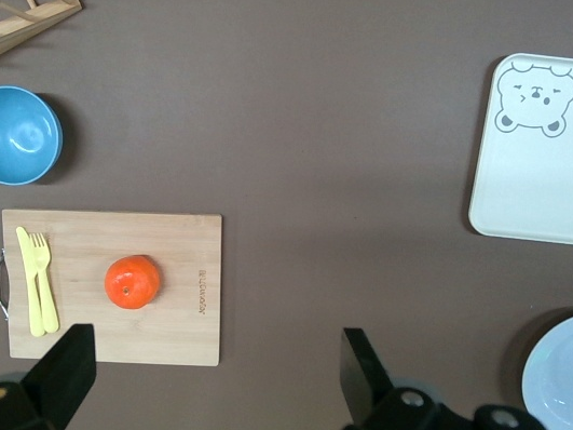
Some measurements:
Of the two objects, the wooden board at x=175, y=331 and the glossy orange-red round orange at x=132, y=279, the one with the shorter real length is the glossy orange-red round orange.
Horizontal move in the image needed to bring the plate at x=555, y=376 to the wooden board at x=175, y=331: left.
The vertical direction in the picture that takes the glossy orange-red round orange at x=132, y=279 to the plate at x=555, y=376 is down.
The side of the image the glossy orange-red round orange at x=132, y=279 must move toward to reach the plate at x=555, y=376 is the right.
